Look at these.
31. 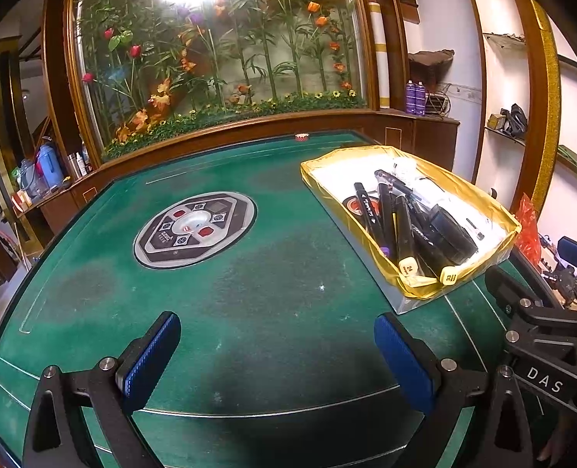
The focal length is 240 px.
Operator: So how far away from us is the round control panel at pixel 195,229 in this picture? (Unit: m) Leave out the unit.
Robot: 0.310
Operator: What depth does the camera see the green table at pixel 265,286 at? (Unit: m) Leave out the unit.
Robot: 0.218
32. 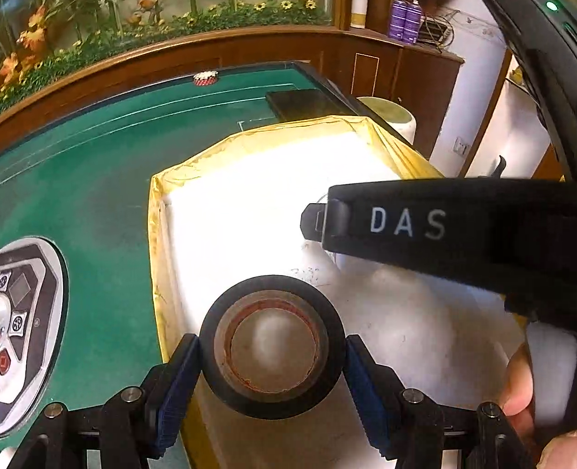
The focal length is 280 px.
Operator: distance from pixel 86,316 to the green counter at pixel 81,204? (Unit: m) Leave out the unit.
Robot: 0.128
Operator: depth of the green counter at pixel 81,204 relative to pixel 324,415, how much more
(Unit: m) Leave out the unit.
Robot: 0.100
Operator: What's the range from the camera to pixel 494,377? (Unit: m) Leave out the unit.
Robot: 0.124
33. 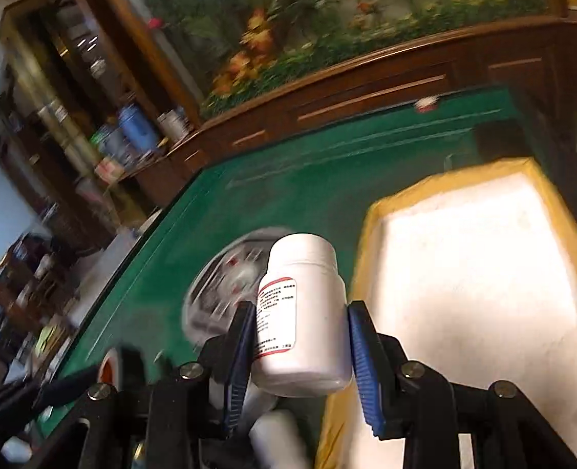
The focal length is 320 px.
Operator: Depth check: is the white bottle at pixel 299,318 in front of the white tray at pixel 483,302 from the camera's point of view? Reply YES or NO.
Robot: YES.
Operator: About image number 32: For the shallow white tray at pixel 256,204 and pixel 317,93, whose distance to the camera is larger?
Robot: pixel 317,93
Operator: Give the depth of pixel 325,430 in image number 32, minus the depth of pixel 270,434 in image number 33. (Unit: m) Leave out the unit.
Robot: -0.087
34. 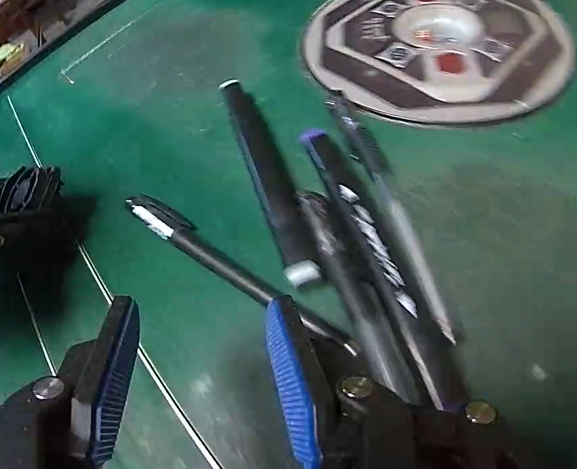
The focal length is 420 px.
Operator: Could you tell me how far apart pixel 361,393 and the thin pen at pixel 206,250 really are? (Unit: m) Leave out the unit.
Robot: 0.122
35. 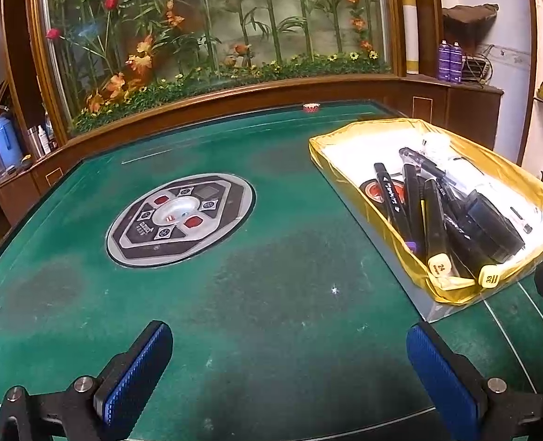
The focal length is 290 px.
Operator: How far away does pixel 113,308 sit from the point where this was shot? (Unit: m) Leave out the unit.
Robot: 0.219
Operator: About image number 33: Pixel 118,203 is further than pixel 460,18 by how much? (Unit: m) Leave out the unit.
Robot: 1.458
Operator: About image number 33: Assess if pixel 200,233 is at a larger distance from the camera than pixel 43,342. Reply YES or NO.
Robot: NO.
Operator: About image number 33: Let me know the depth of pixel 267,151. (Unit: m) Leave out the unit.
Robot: 0.720
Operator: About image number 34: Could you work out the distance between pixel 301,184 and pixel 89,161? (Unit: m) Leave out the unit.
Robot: 0.154
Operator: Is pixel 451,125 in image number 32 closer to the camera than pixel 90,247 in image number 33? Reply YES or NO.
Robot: YES.
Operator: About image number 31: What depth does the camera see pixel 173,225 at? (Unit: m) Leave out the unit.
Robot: 0.333
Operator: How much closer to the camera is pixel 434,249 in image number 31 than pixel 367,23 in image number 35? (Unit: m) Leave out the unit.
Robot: 0.956
